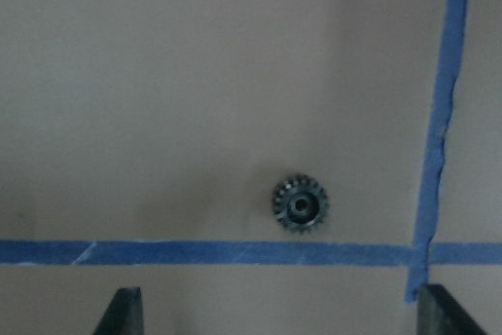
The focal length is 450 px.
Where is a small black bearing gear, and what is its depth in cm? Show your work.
Location: (301, 204)
Endpoints: (283, 180), (315, 225)
Size in the image = sqrt((315 - 283)**2 + (225 - 180)**2) = 55 px
Real size ~ 2.3 cm
Distance = focal length * real size / size in the image = 450 * 2.3 / 55 = 18.8 cm
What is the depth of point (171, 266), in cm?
18.2
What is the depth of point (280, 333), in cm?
19.2
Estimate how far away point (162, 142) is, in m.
0.17
